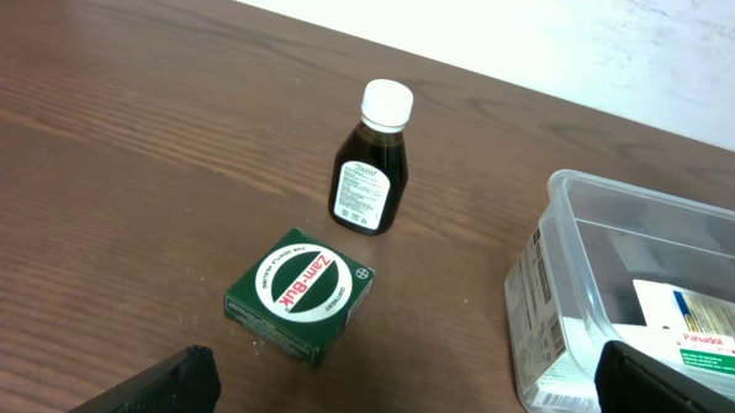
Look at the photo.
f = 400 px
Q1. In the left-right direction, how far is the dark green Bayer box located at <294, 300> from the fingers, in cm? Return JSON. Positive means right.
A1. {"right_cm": -5.9}

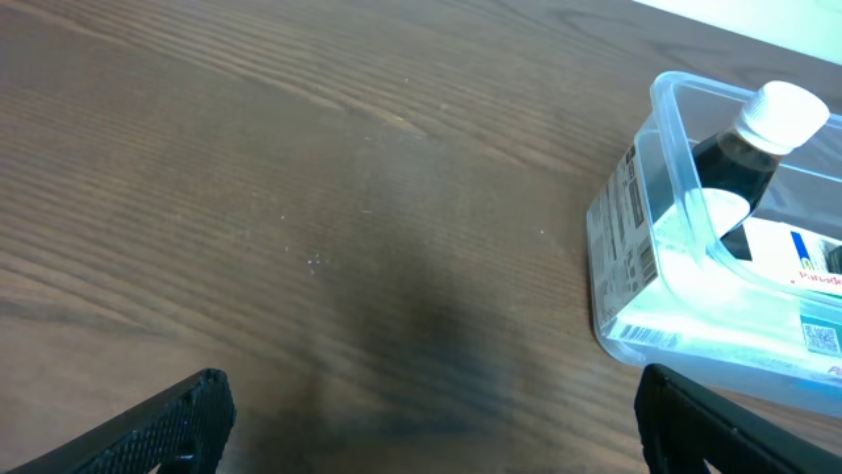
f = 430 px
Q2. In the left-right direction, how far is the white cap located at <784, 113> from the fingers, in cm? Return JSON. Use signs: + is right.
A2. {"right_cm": 16.2}

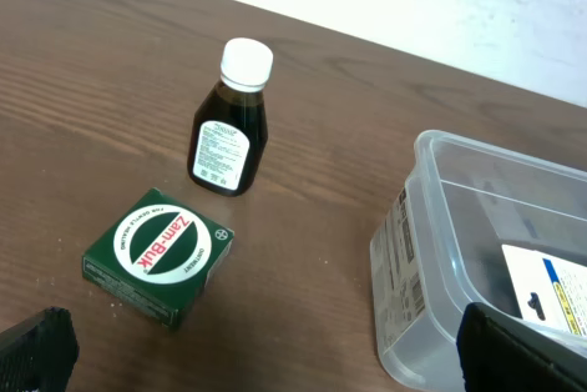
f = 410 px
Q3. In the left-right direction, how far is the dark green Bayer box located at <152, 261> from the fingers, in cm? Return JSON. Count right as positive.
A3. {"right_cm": -5.9}

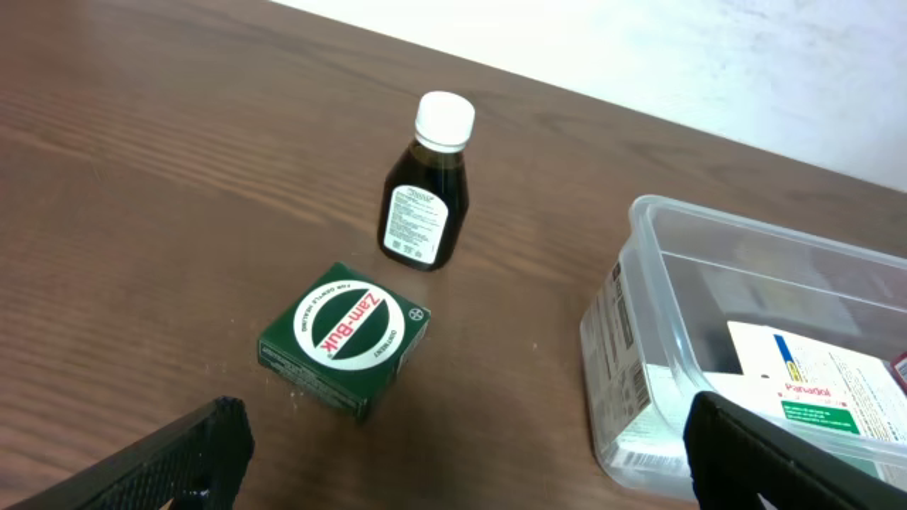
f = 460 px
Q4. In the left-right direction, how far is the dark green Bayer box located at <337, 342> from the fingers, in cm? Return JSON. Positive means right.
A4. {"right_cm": -5.9}

